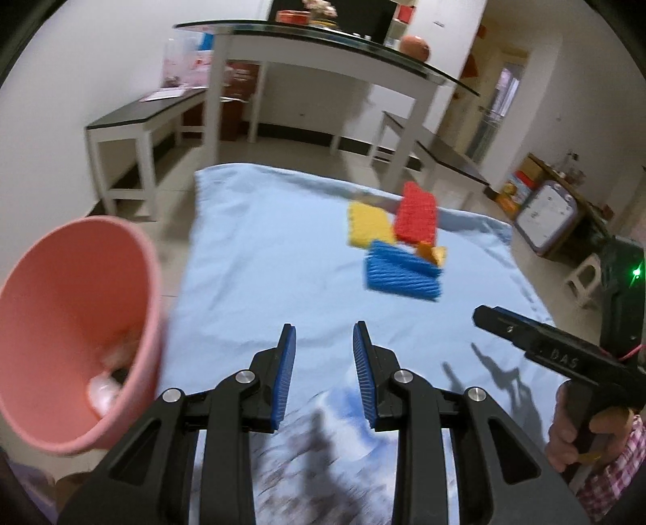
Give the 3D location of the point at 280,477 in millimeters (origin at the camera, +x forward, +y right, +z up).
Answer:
(113, -28, -134)

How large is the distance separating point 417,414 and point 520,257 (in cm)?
218.4

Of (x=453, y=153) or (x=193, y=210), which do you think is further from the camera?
(x=453, y=153)

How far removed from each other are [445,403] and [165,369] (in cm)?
16.8

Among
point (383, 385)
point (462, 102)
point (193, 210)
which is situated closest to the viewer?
point (383, 385)

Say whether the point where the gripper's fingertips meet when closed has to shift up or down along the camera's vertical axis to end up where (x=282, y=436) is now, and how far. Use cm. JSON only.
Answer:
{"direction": "down", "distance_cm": 7.8}

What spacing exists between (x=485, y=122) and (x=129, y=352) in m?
3.74

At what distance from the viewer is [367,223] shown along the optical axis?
0.31 m

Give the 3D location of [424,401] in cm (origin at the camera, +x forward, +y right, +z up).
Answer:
(6.4, 3.1, -4.2)

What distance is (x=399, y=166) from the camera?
2.481ft

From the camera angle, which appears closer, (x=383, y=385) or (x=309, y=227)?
(x=383, y=385)

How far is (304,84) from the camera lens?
1404 mm

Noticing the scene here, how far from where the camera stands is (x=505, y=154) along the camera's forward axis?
6.370 feet

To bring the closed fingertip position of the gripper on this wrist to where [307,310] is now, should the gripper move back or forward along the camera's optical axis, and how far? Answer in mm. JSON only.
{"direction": "forward", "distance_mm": 80}

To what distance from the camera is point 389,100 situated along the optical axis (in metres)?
1.51

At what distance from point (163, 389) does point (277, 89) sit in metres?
1.86

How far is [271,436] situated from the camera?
0.437 ft

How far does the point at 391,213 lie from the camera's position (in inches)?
13.91

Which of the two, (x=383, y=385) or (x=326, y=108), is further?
(x=326, y=108)

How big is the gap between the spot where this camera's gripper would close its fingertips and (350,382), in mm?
73

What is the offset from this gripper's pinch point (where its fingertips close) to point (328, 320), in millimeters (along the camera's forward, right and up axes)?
(79, 4, -11)

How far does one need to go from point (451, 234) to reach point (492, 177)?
2659 mm

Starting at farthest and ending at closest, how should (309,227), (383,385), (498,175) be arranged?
(498,175) > (309,227) > (383,385)

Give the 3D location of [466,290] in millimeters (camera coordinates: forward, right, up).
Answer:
(283, 184, -31)

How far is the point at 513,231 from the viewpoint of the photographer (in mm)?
1876

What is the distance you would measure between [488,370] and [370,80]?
0.70m

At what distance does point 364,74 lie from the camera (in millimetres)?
518
